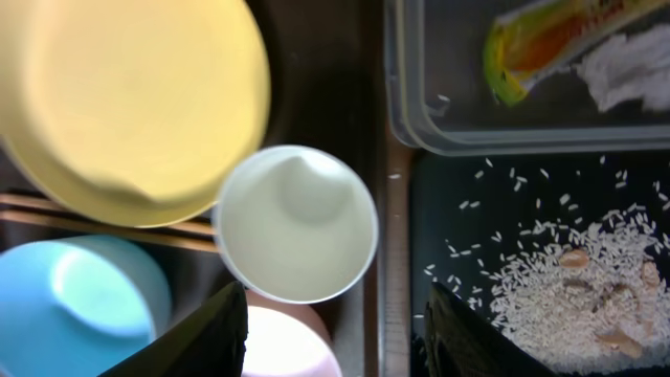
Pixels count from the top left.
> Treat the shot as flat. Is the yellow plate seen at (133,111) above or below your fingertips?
above
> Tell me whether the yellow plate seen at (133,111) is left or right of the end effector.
left
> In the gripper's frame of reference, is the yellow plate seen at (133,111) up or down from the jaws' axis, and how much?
up 0.9 inches
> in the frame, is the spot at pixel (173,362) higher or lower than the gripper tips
lower
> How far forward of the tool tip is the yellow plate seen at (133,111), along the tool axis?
about 6.4 inches
